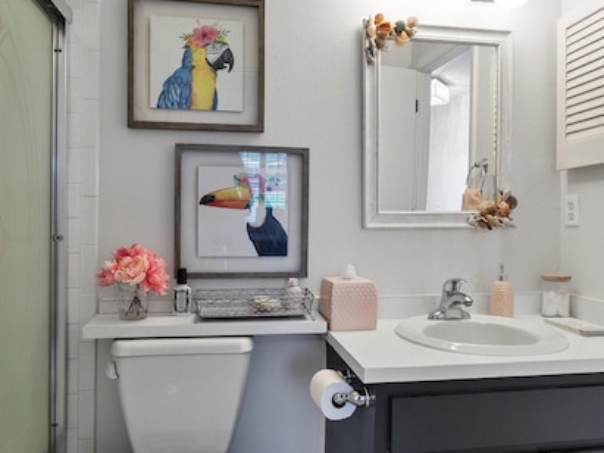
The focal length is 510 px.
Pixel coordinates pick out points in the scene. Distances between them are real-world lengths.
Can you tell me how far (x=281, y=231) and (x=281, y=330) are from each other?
0.35 m

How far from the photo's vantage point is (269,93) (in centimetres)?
169

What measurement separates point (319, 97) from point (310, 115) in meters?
0.07

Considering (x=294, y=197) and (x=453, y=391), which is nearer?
(x=453, y=391)

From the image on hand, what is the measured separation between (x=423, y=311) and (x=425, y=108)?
702 millimetres

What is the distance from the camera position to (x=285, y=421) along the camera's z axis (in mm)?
1683

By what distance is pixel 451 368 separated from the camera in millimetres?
1199

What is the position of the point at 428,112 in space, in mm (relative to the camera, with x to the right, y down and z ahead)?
(435, -391, 1737)

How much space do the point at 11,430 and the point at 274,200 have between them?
0.96 meters

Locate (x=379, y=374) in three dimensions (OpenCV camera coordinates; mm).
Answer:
(181, 343, 1171)

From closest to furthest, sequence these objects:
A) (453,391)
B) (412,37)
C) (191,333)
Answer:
(453,391) < (191,333) < (412,37)

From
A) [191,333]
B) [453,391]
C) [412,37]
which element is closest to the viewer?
[453,391]

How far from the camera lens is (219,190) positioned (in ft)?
5.41

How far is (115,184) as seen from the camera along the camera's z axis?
5.30 feet

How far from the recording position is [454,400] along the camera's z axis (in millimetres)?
1207

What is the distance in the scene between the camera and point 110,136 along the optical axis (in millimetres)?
1612

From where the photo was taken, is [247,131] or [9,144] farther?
[247,131]

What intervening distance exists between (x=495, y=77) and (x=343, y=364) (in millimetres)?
1149

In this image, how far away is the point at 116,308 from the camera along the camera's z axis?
5.29ft

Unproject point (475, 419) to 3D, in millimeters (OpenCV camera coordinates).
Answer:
(420, 468, 1216)

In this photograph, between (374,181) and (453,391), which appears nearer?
(453,391)

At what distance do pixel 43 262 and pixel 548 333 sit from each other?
1.47 metres

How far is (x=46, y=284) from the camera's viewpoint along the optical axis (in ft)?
4.96
